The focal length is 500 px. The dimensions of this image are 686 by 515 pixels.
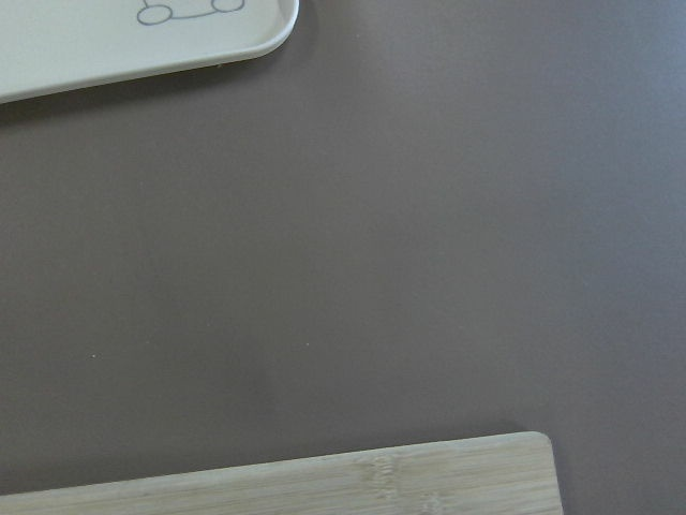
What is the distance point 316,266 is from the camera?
265mm

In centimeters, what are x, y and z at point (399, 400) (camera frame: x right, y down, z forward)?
(2.9, 7.2, 25.5)

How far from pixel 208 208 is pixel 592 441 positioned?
0.780 feet

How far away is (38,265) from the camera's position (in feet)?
0.82

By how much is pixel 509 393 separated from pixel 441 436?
0.143ft

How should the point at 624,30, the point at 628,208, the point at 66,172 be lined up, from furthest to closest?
the point at 624,30 > the point at 628,208 > the point at 66,172

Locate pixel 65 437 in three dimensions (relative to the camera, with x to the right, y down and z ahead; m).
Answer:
(-0.131, 0.084, 0.235)

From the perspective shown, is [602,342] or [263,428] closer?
[263,428]

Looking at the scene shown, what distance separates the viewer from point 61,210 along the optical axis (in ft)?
0.84

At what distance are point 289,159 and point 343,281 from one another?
0.243 feet

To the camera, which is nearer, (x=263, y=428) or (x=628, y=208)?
(x=263, y=428)

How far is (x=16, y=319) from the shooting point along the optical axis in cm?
24.3

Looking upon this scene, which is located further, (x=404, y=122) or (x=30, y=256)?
(x=404, y=122)

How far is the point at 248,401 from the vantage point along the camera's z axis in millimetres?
247

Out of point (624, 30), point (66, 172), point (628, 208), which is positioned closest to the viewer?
point (66, 172)

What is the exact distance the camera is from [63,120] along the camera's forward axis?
0.869 ft

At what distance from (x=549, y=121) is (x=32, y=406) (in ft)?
1.04

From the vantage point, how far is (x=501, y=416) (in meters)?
0.26

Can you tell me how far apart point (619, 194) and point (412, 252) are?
0.13 meters

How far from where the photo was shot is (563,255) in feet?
0.93

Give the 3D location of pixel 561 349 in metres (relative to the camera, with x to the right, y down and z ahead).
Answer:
(0.119, 0.049, 0.271)

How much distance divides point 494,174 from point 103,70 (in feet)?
0.73

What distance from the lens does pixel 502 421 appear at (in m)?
0.26
